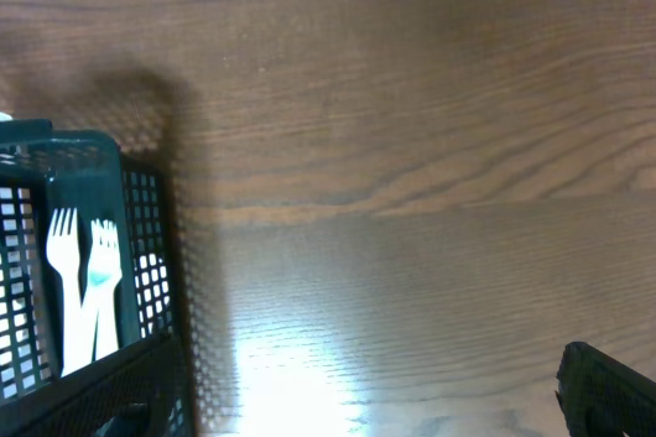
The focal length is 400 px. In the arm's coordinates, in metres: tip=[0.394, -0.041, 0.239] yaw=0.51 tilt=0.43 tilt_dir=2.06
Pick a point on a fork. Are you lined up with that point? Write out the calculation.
Fork: pixel (62, 235)
Going straight down, the gripper lands at: (366, 261)
Error right in the picture ≈ -0.256 m
Error up in the picture ≈ 0.019 m
Picture right, in the arm's axes = (cos(yaw), sin(yaw)) = (cos(0.51), sin(0.51)) = (0.873, 0.488)
Picture up, in the arm's axes = (-sin(yaw), cos(yaw)) = (-0.488, 0.873)
Move = error right × picture right + error up × picture up = -0.256 × (0.873, 0.488) + 0.019 × (-0.488, 0.873) = (-0.233, -0.108) m
Target = tip + move = (0.394, -0.041) + (-0.233, -0.108) = (0.161, -0.149) m
Distance to move = √((-0.233)² + (-0.108)²) = 0.257 m
Lined up (within 0.02 m)? 0.257 ≥ 0.02, so no
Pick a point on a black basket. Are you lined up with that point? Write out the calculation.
Black basket: pixel (47, 168)
Going straight down, the gripper lands at: (366, 261)
Error right in the picture ≈ -0.258 m
Error up in the picture ≈ 0.074 m
Picture right, in the arm's axes = (cos(yaw), sin(yaw)) = (cos(0.51), sin(0.51)) = (0.873, 0.488)
Picture up, in the arm's axes = (-sin(yaw), cos(yaw)) = (-0.488, 0.873)
Move = error right × picture right + error up × picture up = -0.258 × (0.873, 0.488) + 0.074 × (-0.488, 0.873) = (-0.261, -0.061) m
Target = tip + move = (0.394, -0.041) + (-0.261, -0.061) = (0.133, -0.102) m
Distance to move = √((-0.261)² + (-0.061)²) = 0.268 m
Lined up (within 0.02 m)? 0.268 ≥ 0.02, so no
